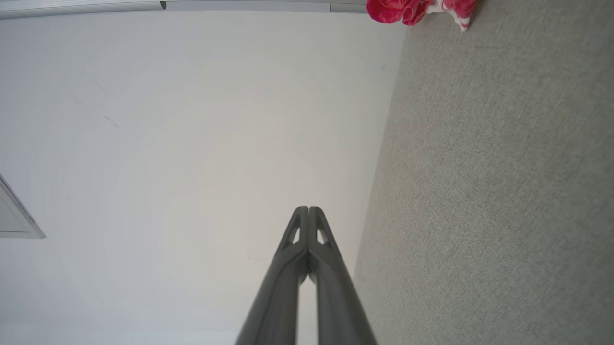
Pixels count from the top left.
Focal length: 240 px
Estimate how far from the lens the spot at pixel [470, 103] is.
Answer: 0.170 m
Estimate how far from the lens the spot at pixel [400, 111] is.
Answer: 0.294 m
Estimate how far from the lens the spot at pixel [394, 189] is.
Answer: 0.305 m
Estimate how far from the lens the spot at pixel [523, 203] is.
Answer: 0.129 m
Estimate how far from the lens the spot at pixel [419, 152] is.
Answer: 0.244 m
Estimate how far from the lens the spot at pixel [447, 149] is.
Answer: 0.197 m
